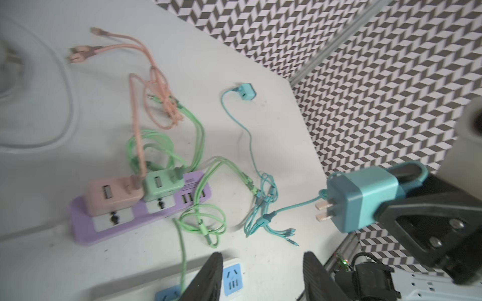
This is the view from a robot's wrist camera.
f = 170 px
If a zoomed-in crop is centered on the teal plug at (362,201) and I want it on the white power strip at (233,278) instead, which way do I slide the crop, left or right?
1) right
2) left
2)
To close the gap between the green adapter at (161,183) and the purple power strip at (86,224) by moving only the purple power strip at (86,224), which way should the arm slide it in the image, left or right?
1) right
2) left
1)
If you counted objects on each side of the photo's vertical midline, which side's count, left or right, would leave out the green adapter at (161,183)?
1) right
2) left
1)
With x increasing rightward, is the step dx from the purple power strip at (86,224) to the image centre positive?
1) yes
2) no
1)
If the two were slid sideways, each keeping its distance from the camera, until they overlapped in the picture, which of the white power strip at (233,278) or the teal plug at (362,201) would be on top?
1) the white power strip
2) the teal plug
2)
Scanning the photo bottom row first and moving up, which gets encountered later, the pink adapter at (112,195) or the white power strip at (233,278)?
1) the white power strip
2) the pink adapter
2)
